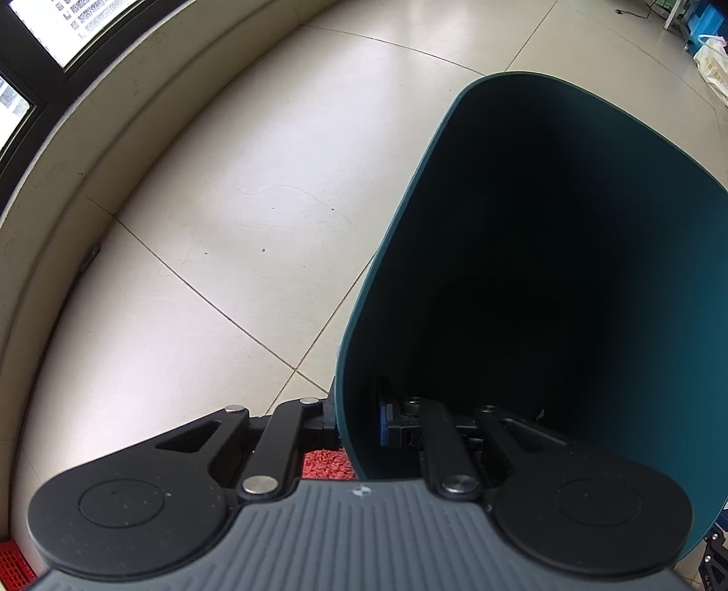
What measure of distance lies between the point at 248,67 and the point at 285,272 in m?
0.49

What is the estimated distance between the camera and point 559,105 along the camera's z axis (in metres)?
0.14

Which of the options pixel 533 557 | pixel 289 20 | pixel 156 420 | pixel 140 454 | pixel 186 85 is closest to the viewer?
pixel 533 557

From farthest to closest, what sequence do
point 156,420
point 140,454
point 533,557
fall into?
point 156,420 → point 140,454 → point 533,557

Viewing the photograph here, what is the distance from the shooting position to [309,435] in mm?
100

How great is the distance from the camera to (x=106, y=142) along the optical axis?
0.42m

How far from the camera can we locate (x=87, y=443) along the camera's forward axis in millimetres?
404

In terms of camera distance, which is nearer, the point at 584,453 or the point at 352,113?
the point at 584,453

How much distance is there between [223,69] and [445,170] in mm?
651

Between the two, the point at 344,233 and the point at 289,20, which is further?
the point at 289,20

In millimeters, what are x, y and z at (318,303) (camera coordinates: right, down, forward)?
(-55, -2, 423)

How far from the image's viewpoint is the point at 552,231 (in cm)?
25.3

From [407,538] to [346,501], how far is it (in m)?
0.01

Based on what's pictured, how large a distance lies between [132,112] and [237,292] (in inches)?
15.80

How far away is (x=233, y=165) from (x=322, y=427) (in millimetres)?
509

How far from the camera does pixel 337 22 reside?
0.57 meters

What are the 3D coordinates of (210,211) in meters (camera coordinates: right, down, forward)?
(-0.233, -0.143, 0.474)

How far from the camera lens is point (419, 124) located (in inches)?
18.73

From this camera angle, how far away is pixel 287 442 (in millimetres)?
78

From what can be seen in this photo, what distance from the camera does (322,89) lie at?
51.5 cm

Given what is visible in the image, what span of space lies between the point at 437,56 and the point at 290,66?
28.5 centimetres

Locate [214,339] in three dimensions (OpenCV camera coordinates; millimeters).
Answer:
(-197, 46, 424)

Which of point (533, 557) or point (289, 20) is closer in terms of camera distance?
point (533, 557)
